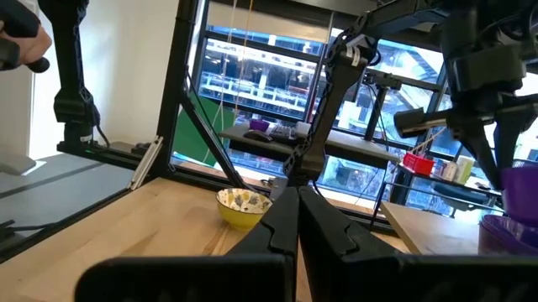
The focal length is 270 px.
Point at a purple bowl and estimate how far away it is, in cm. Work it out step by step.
Pixel: (519, 177)
Edges: (519, 168), (519, 221)
Size in pixels = 221 - 168 = 53 px
Real size ≈ 5.0 cm
Distance = focal length × real size / size in pixels = 270 × 5.0 / 53 = 25.5 cm
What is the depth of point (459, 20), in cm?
30.7
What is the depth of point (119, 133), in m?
3.274
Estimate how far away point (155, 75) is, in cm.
317.3
